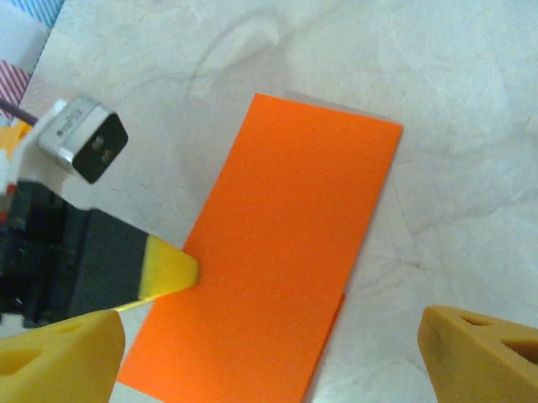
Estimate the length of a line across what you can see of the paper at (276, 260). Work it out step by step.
Real span ≈ 10.4 cm
Edges: (193, 227), (343, 288)
Apparent span = √((343 − 193)² + (288 − 227)²) = 162 px
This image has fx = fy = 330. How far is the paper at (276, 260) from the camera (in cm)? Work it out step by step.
Distance from the camera = focal length × real span / apparent span = 330 × 10.4 / 162 = 21.2 cm
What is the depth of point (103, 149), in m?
0.21
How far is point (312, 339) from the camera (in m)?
0.18
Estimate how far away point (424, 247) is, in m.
0.17
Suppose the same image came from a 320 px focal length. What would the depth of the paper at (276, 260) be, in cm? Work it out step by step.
Distance from the camera = focal length × real span / apparent span = 320 × 10.4 / 162 = 20.5 cm
